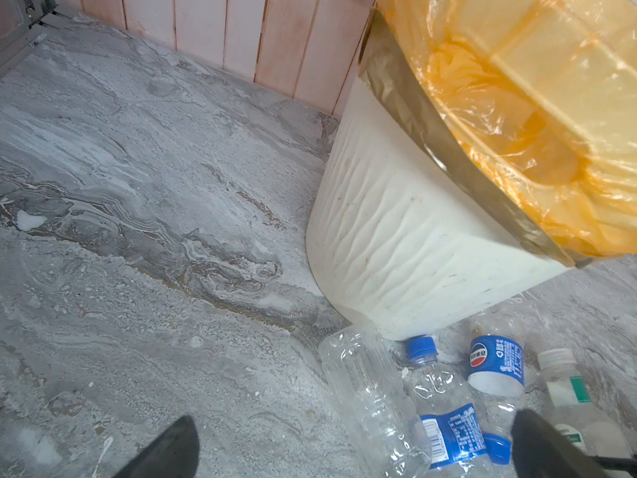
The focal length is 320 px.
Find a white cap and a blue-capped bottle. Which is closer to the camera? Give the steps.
White cap: at (558, 356), depth ≈ 44.0 cm
Blue-capped bottle: at (460, 475), depth ≈ 28.3 cm
Compare the depths: 28.3 < 44.0
Closer to the camera: blue-capped bottle
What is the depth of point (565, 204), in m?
0.157
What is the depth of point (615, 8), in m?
0.283
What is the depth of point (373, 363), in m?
0.290
